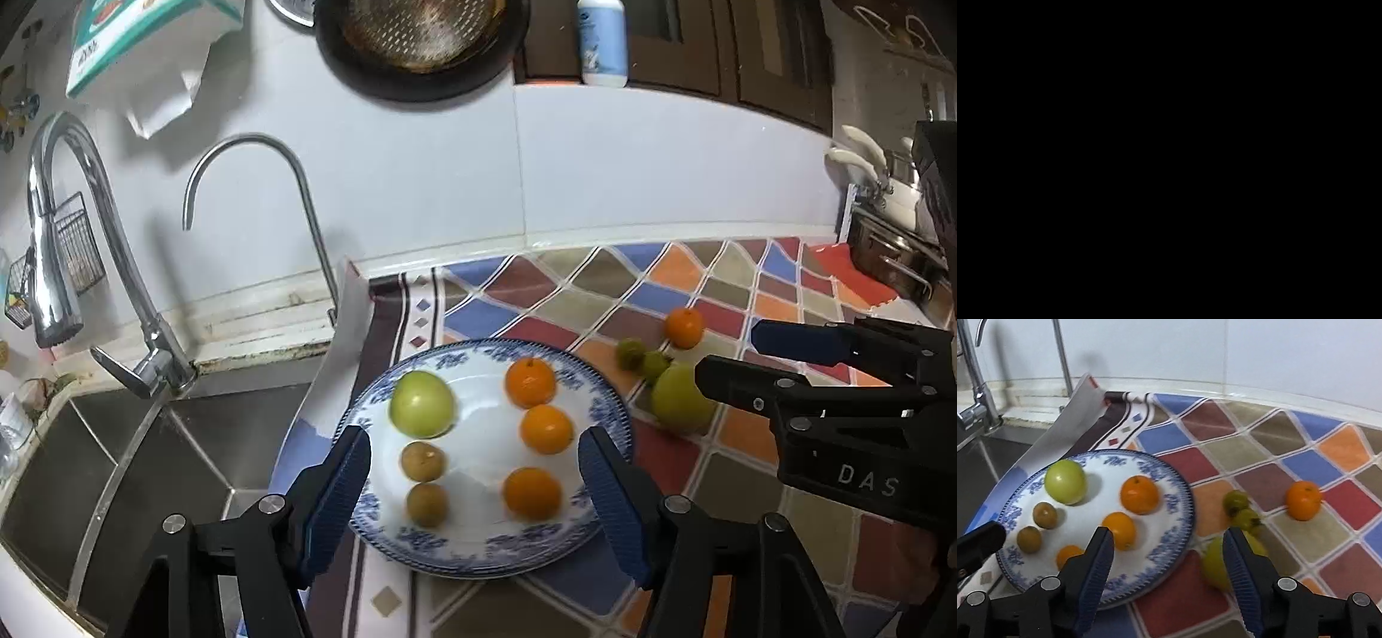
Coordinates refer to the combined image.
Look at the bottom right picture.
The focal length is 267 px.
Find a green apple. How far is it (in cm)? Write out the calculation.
Location: (1065, 482)
Endpoints: (1066, 459), (1066, 505)
Size in the image = 505 - 459 = 46 px
Actual size ~ 5.0 cm
Distance = focal length * actual size / size in the image = 267 * 5.0 / 46 = 29.0 cm
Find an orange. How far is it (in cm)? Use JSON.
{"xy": [1303, 499], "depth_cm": 24.1}
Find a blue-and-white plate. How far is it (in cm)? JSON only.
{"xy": [1177, 505], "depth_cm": 27.0}
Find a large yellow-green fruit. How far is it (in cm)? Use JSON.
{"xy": [1214, 566], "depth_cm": 18.8}
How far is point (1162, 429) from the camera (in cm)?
41.6
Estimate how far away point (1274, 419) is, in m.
0.37
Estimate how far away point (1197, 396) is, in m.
0.40
